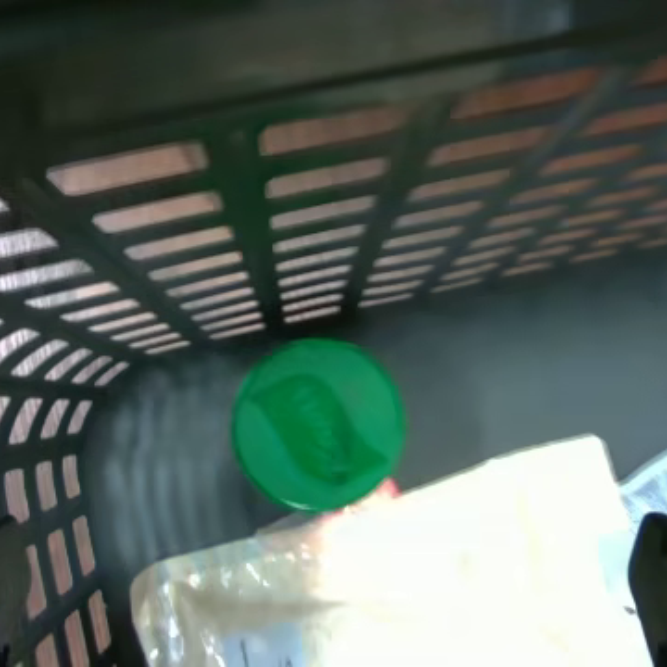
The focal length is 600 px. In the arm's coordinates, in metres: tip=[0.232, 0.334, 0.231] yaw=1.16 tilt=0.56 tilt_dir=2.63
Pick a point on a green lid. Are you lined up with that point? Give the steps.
Green lid: at (317, 410)
Spot straight below the gripper: (308, 459)
Gap right in the image ≈ 0.004 m
Gap up in the image ≈ 0.018 m
Image right, in the arm's axes = (cos(yaw), sin(yaw)) = (cos(1.16), sin(1.16)) = (0.399, 0.917)
Image up, in the arm's axes = (-sin(yaw), cos(yaw)) = (-0.917, 0.399)
Move = gap right × image right + gap up × image up = 0.004 × (0.399, 0.917) + 0.018 × (-0.917, 0.399) = (-0.015, 0.011) m
Goal = tip + move = (0.232, 0.334) + (-0.015, 0.011) = (0.217, 0.345) m
Distance to move = √((-0.015)² + 0.011²) = 0.019 m
Lined up (within 0.02 m)? 0.019 < 0.02, so yes
